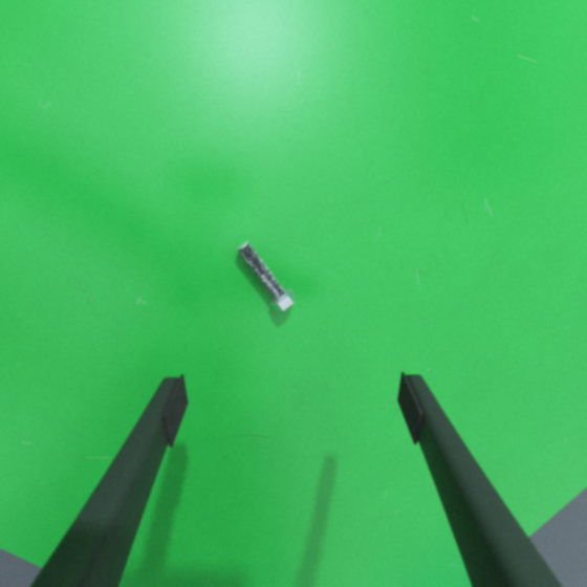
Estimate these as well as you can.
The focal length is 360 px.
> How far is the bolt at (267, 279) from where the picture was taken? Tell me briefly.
From where the picture was taken, the bolt at (267, 279) is about 0.150m away.
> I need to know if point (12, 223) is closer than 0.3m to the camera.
Yes
